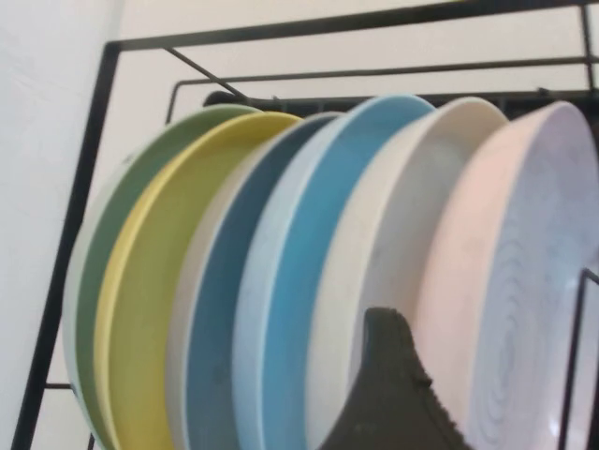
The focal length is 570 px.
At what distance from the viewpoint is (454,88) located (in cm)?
37.8

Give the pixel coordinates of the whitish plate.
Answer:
[412, 226]

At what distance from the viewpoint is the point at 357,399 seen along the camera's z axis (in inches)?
3.07

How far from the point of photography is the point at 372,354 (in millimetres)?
92

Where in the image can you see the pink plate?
[523,281]

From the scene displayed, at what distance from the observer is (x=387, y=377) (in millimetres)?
85

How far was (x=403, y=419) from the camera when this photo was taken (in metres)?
0.075

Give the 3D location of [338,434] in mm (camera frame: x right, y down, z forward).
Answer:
(5, 24, 69)

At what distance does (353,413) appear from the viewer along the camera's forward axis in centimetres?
7.4

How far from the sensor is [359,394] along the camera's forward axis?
8.0 centimetres

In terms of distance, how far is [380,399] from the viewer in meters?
0.078
